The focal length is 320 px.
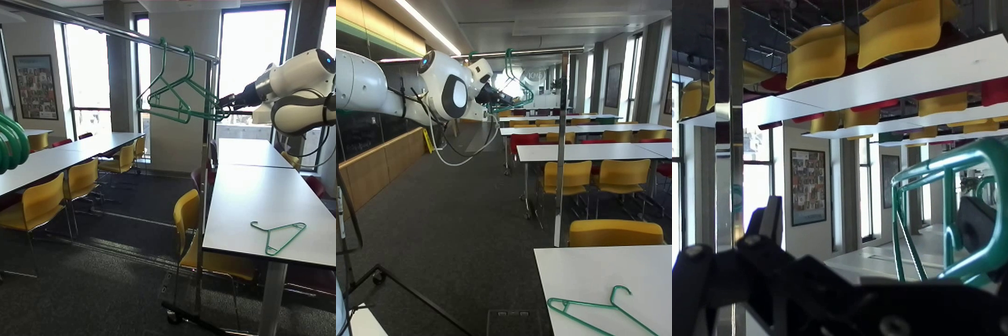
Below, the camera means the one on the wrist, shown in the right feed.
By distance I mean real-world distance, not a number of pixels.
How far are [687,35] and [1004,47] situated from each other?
8.581ft

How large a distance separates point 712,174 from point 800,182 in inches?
66.46

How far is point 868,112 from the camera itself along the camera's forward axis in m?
3.632

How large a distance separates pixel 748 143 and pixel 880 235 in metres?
3.842

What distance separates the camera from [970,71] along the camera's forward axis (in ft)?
6.827

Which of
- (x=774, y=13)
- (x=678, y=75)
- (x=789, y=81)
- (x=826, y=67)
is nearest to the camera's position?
(x=826, y=67)

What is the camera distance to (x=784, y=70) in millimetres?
3253

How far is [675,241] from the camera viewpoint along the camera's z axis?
3719 millimetres

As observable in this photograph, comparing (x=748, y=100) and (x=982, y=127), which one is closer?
(x=748, y=100)

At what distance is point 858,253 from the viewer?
15.979 feet

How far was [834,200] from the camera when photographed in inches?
228.98

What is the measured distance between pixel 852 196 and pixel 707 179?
2999 millimetres

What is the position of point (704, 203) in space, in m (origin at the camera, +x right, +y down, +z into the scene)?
(-1.636, 0.425, 3.691)

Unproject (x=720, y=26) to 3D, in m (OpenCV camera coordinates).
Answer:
(-0.142, -0.170, 0.368)

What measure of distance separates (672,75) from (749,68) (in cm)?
155.6

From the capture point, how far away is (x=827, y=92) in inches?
93.19

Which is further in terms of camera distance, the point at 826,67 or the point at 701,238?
the point at 701,238

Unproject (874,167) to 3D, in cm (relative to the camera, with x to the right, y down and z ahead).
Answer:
(73.3, -0.5, 712.0)

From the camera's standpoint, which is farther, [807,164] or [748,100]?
[807,164]

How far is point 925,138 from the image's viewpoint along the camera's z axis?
5237 mm

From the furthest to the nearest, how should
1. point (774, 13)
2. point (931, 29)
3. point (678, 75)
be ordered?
1. point (678, 75)
2. point (774, 13)
3. point (931, 29)

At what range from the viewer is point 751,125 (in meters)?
3.497

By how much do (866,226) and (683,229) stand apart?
3947 millimetres
